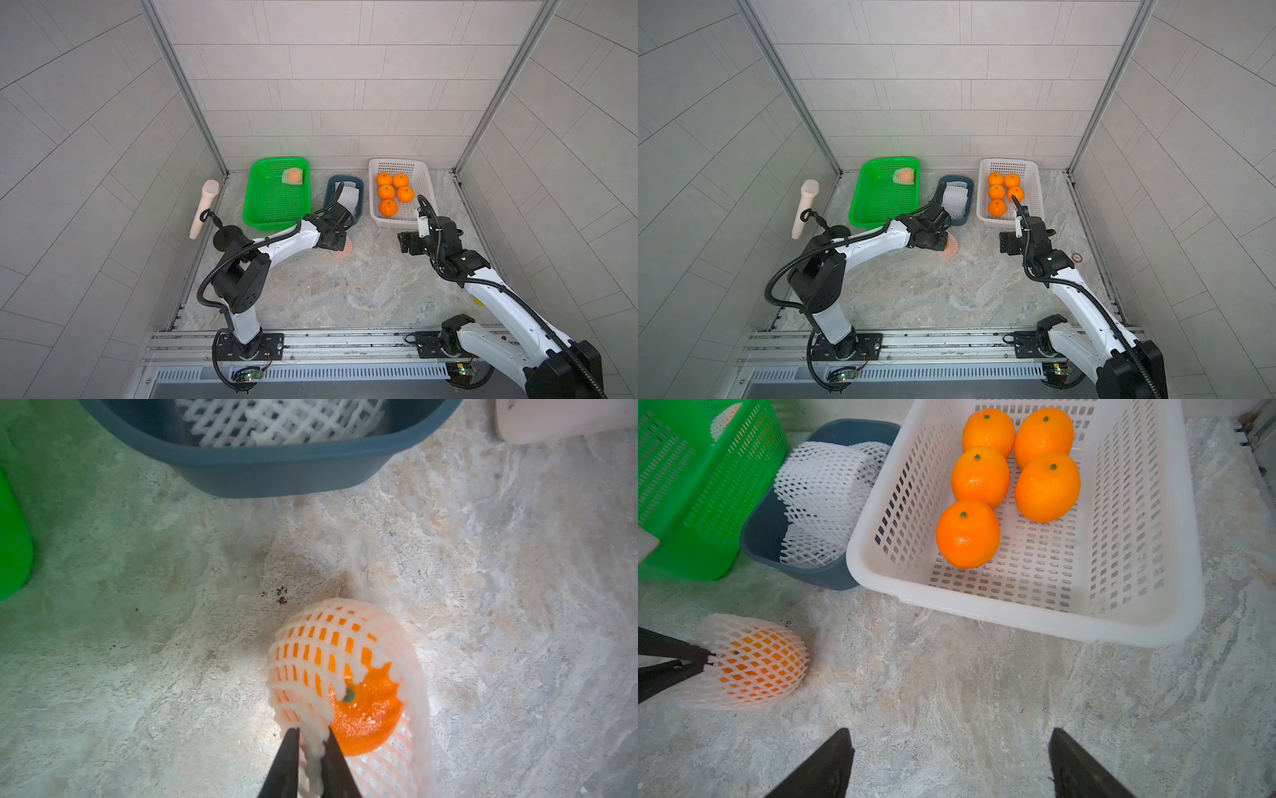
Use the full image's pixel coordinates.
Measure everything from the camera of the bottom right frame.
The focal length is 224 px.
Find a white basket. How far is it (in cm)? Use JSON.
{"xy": [1018, 612], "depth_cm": 16.2}
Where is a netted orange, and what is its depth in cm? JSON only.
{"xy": [758, 662], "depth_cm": 22.0}
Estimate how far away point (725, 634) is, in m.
0.213
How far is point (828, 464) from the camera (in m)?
0.264
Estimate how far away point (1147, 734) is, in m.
0.212
